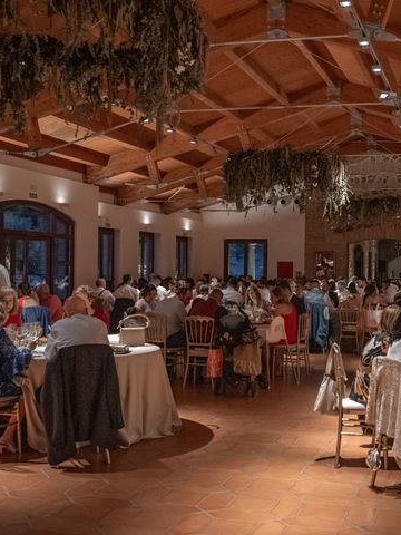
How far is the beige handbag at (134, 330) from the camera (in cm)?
581.2
